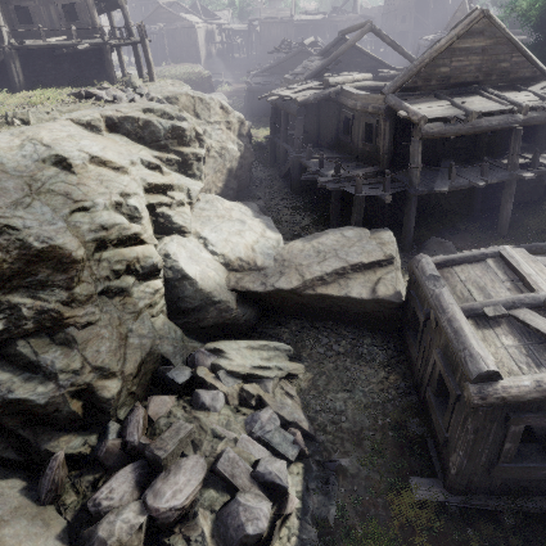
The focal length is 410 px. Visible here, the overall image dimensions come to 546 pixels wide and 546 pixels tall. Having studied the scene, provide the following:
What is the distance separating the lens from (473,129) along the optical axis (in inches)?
624

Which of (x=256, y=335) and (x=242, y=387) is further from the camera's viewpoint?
(x=256, y=335)

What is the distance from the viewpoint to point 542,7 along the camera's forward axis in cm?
2522

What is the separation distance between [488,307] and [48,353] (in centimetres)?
952

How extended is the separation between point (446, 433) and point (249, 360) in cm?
481

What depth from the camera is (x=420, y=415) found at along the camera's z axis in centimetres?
1054

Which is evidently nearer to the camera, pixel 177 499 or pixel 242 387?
pixel 177 499

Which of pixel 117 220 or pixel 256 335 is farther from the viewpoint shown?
pixel 256 335

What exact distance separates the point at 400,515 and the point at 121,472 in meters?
5.45

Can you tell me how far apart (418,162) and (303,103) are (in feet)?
24.3

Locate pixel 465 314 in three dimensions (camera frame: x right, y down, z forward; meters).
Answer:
(4.30, 0.84, 9.69)

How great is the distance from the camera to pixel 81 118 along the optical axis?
42.1ft

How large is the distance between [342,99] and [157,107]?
9.82 m

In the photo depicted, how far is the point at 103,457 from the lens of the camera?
28.4 feet

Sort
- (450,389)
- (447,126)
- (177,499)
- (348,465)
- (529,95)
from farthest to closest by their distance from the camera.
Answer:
1. (529,95)
2. (447,126)
3. (348,465)
4. (450,389)
5. (177,499)

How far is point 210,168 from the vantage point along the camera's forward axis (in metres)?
18.6

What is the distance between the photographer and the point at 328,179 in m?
17.2

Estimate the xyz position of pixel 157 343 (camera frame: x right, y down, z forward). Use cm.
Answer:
(-302, 176, 1085)

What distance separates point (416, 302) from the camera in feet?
36.9

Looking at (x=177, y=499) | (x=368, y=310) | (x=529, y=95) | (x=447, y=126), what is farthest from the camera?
(x=529, y=95)

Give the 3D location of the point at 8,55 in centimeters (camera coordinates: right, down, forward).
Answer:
(-1320, -1083, 1856)

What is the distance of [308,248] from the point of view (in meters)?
14.0

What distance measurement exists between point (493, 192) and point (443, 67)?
22.4 ft
